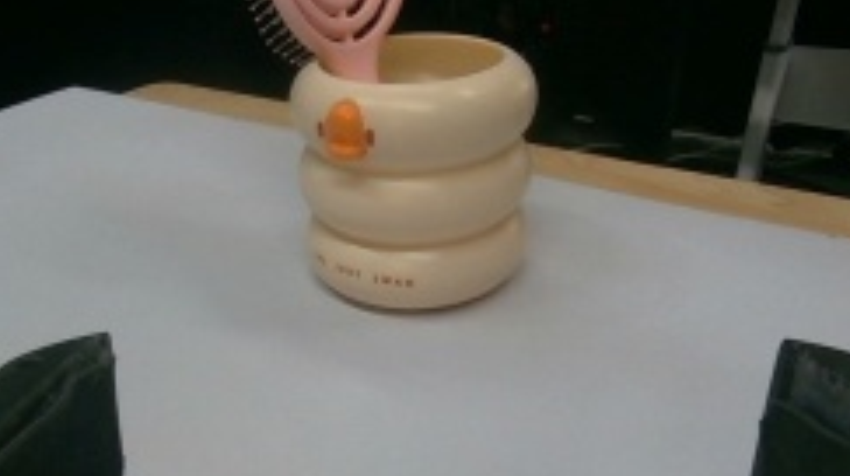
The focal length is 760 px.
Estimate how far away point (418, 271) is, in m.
0.317
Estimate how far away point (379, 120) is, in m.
0.283
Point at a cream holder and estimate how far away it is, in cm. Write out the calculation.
Location: (414, 166)
Edges: (302, 171), (529, 171)
Size in pixels = 529 - 302 = 227 px
True size ≈ 9.5 cm
Distance from the camera = focal length × true size / size in pixels = 760 × 9.5 / 227 = 31.8 cm
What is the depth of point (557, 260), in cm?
36.6
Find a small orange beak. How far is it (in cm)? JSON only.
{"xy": [348, 134], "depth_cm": 28.6}
